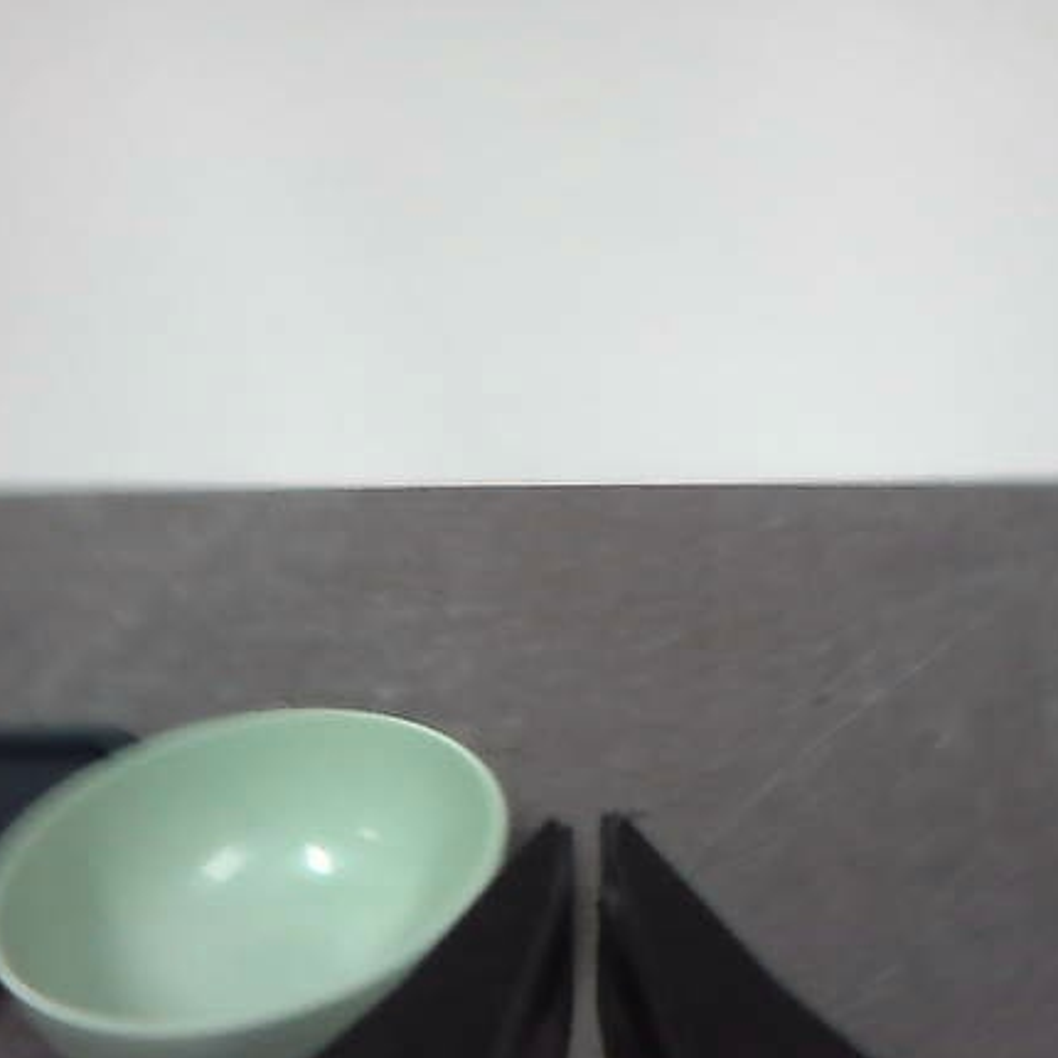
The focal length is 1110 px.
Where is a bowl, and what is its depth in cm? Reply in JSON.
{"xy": [220, 891], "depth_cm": 36.5}
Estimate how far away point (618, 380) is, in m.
0.715
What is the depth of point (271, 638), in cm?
53.9
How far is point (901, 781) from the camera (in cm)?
41.6
